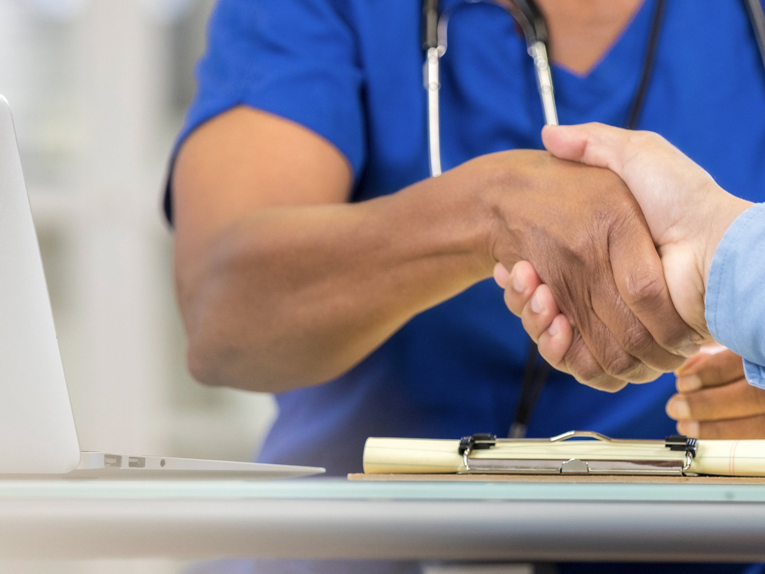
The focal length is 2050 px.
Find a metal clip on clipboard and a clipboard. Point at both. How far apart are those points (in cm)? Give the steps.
Metal clip on clipboard: at (575, 457), depth ≈ 88.1 cm
Clipboard: at (612, 458), depth ≈ 89.4 cm
Offset in the image plane ≈ 1.6 cm
Depth offset = 89.4 - 88.1 = 1.3 cm
Total distance = √(offset in the image plane² + depth offset²) = √(1.6² + 1.3²) = 2.1 cm
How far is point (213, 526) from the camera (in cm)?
82.1
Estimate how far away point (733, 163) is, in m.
1.198
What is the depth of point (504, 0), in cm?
120.9
